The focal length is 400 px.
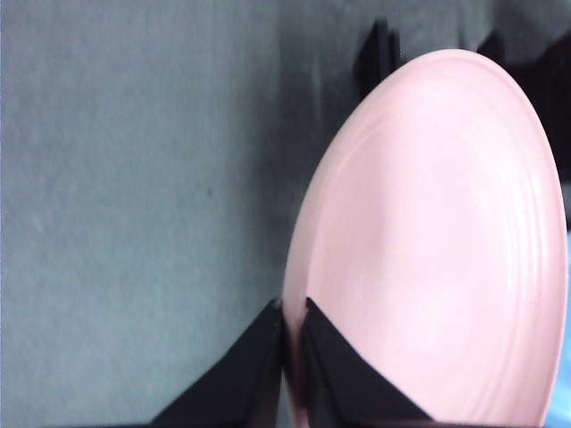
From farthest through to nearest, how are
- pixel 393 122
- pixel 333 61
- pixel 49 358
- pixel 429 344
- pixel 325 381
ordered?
pixel 333 61
pixel 49 358
pixel 429 344
pixel 393 122
pixel 325 381

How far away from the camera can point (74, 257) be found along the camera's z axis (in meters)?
0.345

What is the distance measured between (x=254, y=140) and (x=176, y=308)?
163 mm

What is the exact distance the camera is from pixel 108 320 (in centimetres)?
34.1

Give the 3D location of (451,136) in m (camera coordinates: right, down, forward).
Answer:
(0.068, -0.033, 0.175)

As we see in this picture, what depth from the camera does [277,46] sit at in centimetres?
38.1

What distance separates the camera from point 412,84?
0.149 metres

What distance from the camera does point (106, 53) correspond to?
14.53 inches

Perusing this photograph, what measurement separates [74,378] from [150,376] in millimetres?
61

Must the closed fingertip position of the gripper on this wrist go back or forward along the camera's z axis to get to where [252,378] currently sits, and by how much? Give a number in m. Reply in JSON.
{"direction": "back", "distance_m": 0.043}

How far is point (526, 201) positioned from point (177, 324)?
0.901ft

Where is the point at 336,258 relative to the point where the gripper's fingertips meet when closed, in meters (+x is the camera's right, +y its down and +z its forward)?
(0.014, -0.015, 0.010)

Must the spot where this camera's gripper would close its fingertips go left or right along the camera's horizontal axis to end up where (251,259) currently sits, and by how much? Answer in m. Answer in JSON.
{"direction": "left", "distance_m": 0.037}

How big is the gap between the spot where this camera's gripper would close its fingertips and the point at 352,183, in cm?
4.8

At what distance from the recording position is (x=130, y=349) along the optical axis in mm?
339

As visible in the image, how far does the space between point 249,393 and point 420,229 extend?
0.364ft

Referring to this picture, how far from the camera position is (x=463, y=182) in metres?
0.187

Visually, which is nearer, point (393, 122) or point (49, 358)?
point (393, 122)

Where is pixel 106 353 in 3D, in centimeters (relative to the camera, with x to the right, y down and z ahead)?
(-15.4, 11.5, 33.8)

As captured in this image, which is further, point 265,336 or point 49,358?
point 49,358

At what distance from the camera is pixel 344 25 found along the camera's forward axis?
0.388 metres

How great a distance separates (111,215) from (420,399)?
290 millimetres

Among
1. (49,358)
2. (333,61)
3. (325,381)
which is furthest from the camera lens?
(333,61)

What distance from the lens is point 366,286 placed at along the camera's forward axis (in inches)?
5.67

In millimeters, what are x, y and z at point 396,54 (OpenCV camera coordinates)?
(78, -119, 304)

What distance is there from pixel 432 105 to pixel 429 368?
0.352 feet

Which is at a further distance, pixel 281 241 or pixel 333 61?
pixel 333 61
